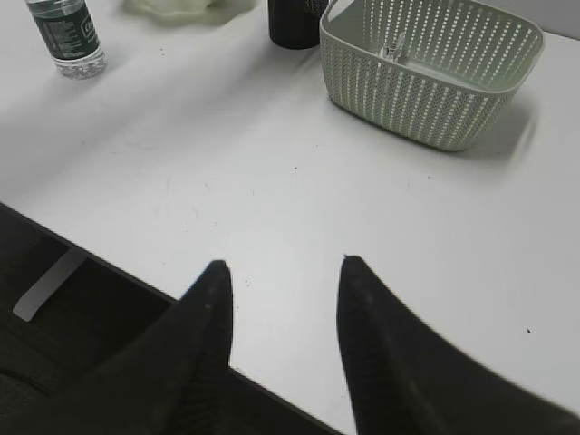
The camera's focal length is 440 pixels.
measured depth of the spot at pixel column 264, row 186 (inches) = 17
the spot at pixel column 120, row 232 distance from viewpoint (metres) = 0.40
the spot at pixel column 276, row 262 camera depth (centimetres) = 38
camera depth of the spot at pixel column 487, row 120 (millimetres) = 405
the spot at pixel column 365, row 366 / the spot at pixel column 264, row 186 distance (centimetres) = 34
